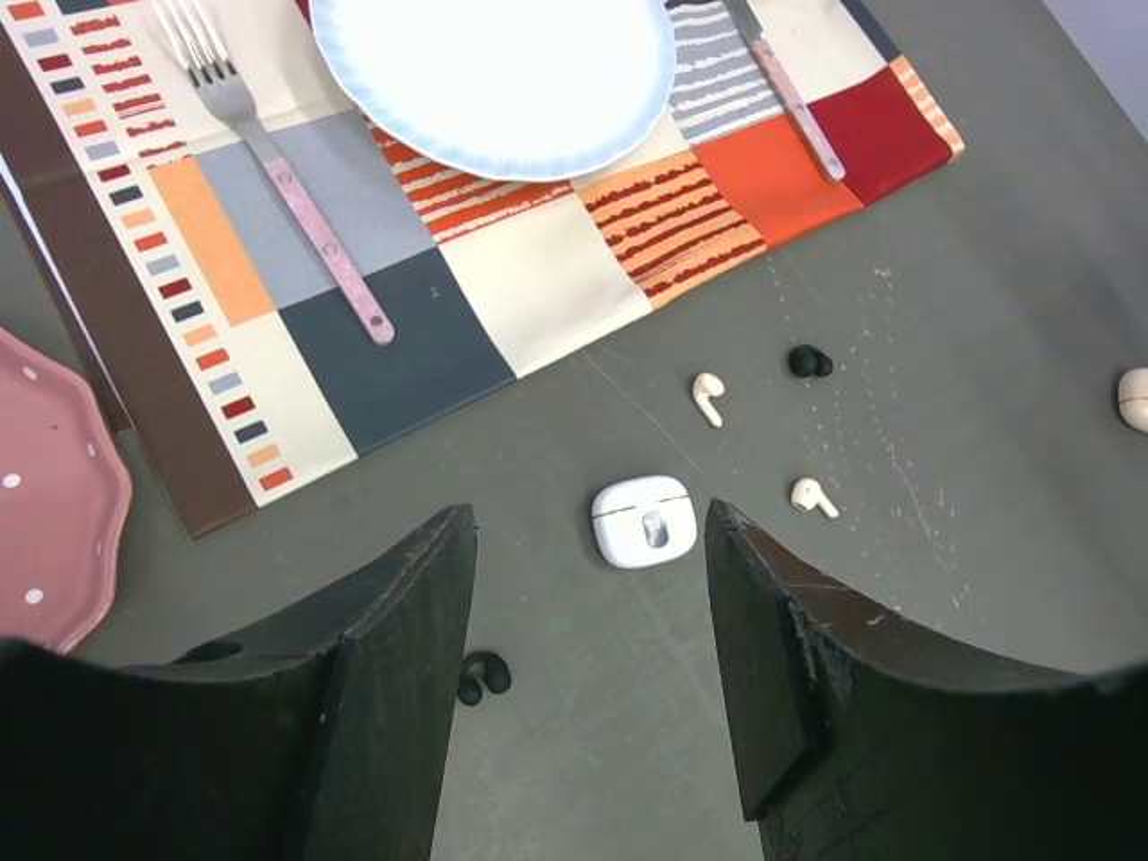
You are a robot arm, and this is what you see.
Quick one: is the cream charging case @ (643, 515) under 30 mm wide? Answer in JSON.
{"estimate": false}
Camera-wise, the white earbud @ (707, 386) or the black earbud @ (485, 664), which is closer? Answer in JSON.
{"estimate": "black earbud"}
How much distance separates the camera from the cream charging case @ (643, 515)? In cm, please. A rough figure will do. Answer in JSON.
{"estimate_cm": 36}
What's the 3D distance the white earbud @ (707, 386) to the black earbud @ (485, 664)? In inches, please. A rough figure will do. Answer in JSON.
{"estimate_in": 8}
